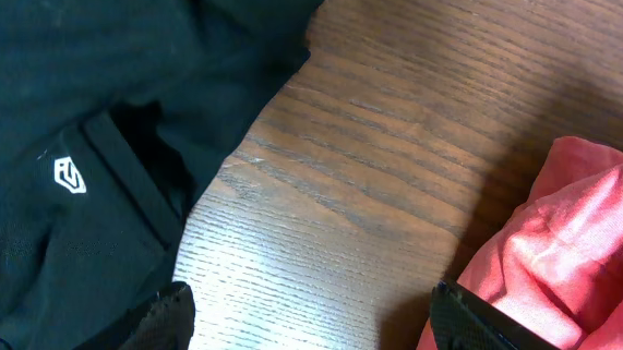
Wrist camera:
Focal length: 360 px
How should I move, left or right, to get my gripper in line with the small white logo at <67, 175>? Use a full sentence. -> To line up with the small white logo at <67, 175>, the gripper must shift left.
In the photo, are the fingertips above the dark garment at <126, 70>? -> No.
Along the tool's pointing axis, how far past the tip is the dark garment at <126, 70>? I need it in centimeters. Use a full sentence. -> The dark garment at <126, 70> lies ahead of the gripper tips, along the gripper axis, by 12.2 centimeters.
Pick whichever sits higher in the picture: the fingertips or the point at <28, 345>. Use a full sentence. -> The fingertips are higher in the picture.
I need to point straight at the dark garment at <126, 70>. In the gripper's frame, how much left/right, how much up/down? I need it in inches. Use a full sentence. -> The in-plane displacement from the gripper axis to the dark garment at <126, 70> amounts to 3.9 inches to the left and 1.5 inches up.
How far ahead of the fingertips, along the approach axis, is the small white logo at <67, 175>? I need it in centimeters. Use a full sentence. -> The forward distance from the fingertips along the gripper's axis to the small white logo at <67, 175> is 7.7 centimeters.
